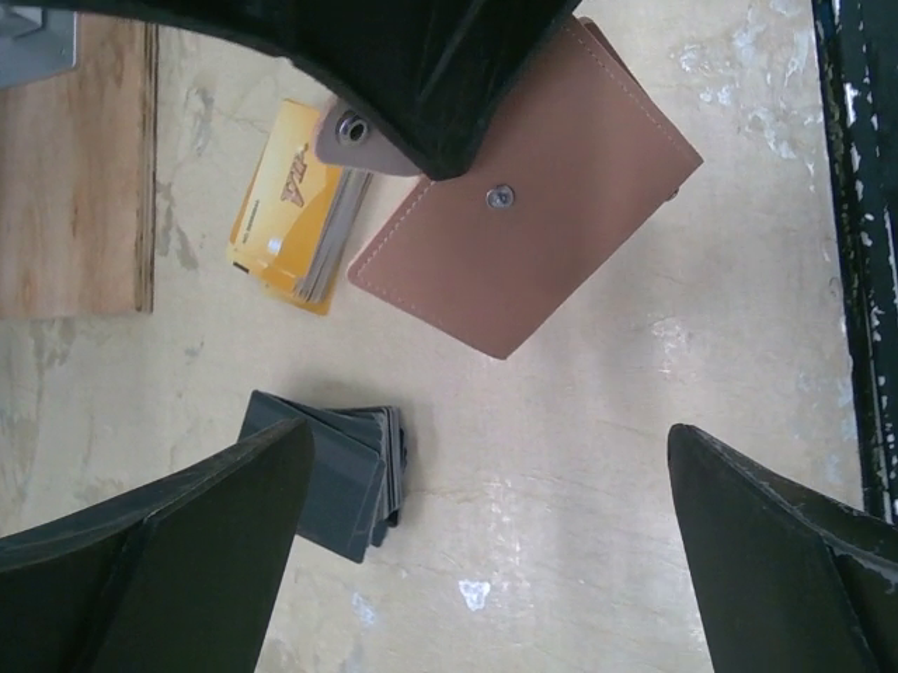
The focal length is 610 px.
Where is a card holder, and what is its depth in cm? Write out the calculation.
Position in the image: (496, 239)
Endpoints: (426, 320), (639, 86)
Size in the image = sqrt((639 - 426)^2 + (320 - 86)^2) = 316 px
True size: about 10.2 cm
Depth = focal length * true size / size in the image = 610 * 10.2 / 316 = 19.7 cm
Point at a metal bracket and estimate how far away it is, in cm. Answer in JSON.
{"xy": [28, 35], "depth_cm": 42.5}
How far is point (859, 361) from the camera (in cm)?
24.8
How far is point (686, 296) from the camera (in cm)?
27.4
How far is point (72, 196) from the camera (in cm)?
40.8
